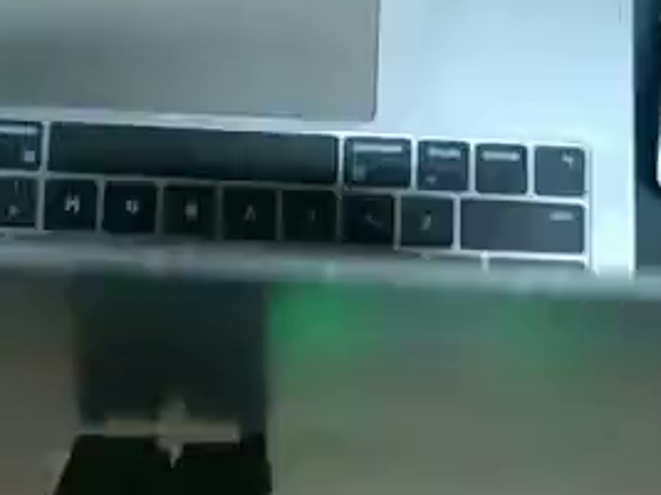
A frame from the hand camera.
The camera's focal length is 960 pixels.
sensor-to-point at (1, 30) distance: 29.7 centimetres.
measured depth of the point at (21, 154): 29.6 centimetres.
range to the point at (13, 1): 29.8 centimetres.
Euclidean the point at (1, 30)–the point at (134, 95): 4.9 centimetres.
